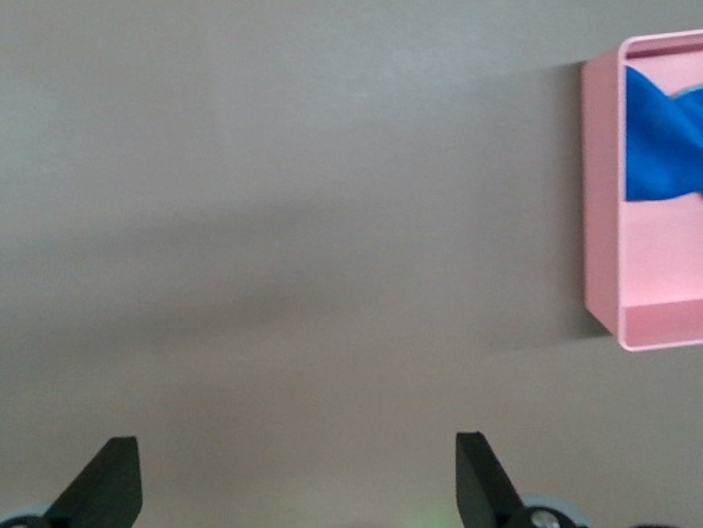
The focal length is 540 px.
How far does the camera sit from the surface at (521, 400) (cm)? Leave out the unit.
71.3
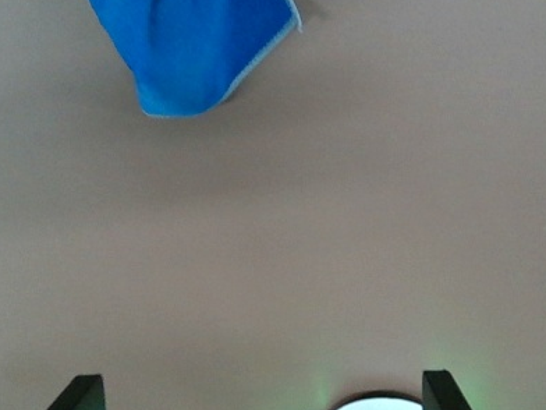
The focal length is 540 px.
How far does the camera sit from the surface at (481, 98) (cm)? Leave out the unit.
40.3
